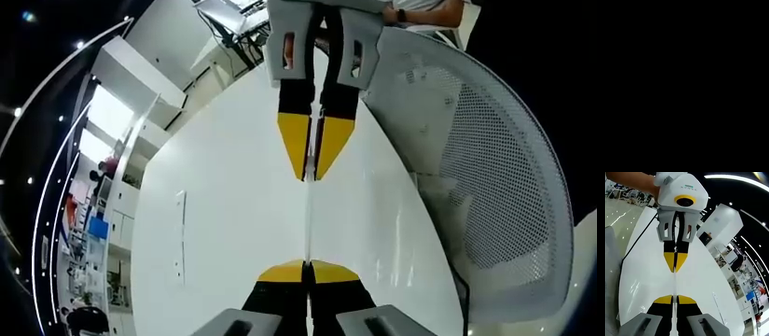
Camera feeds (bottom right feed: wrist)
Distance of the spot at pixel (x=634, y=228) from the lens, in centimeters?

44.4 centimetres.

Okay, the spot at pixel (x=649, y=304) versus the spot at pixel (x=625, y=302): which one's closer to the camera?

The spot at pixel (x=625, y=302).

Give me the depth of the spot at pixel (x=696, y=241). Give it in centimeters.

118.7 centimetres.

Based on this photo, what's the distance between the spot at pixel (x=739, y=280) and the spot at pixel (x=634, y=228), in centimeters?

265.0 centimetres.

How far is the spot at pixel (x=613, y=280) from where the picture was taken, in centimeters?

16.6 centimetres.

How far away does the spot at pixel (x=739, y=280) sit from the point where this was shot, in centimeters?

189.8 centimetres.

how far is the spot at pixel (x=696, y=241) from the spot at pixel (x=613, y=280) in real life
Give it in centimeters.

112.5 centimetres.

